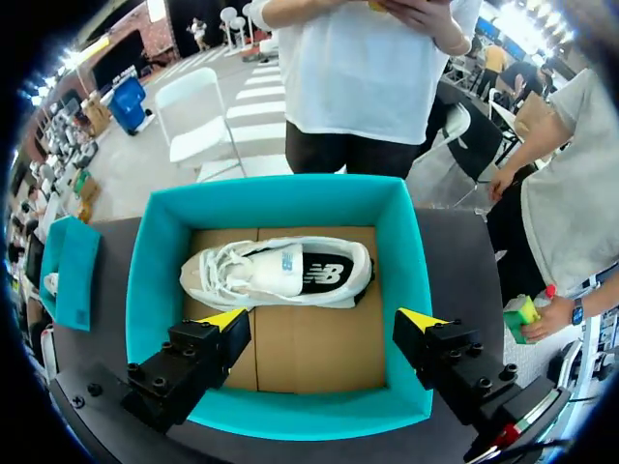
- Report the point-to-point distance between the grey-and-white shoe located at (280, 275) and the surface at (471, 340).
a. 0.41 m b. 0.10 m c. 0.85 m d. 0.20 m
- d
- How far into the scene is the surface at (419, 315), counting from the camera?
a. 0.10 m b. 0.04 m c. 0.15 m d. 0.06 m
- a
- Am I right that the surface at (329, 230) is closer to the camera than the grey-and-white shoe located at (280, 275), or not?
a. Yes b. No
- b
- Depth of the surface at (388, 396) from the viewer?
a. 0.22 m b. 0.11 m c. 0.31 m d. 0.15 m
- a
